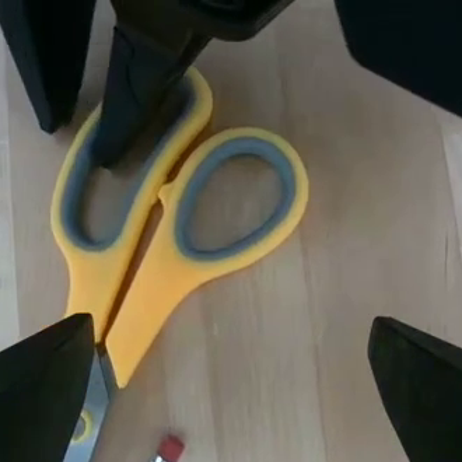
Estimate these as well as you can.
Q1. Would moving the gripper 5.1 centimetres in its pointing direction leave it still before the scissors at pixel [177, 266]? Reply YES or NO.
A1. NO.

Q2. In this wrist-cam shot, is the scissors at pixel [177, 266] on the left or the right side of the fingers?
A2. Left.

